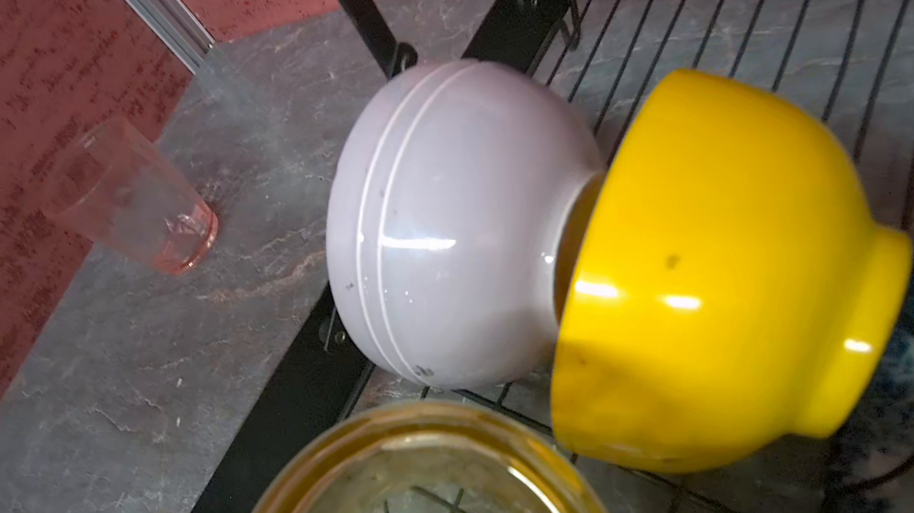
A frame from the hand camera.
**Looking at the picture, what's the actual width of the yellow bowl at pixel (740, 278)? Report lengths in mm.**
That'd be about 67 mm.

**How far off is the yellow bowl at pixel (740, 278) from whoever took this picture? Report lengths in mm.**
Somewhere near 96 mm.

